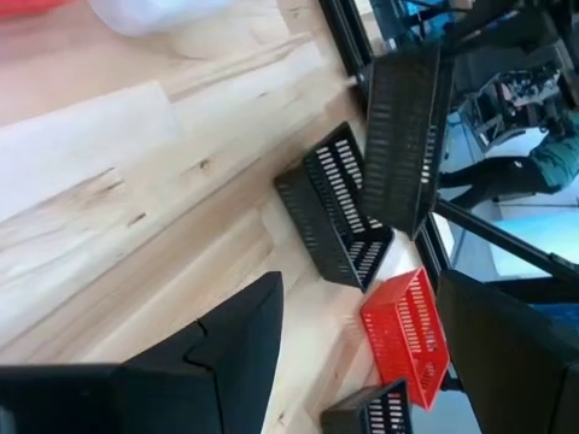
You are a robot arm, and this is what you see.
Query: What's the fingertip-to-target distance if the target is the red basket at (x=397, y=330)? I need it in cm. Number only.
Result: 39.4
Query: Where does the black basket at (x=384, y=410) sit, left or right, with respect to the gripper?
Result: right
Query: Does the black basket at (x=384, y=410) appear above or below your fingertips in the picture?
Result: below
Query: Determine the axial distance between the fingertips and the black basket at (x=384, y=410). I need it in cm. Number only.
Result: 25.5
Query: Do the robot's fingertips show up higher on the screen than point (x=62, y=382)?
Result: yes
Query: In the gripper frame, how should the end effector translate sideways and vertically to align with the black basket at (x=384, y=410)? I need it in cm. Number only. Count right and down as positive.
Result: [5.8, 30.7]
